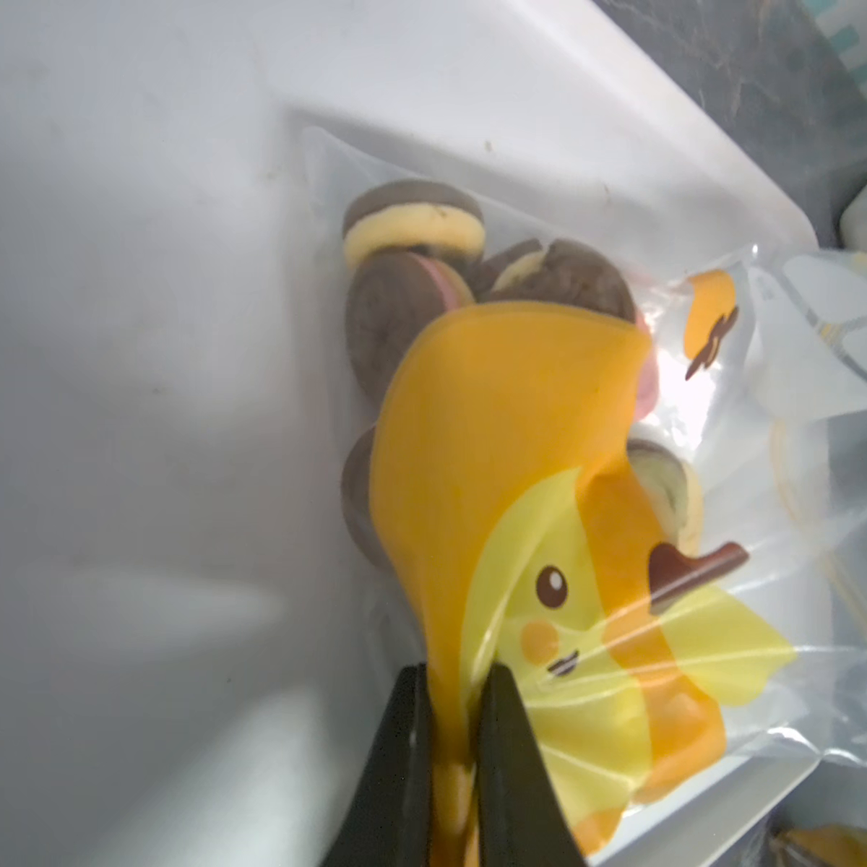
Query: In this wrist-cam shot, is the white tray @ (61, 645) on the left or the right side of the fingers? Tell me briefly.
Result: Should be left.
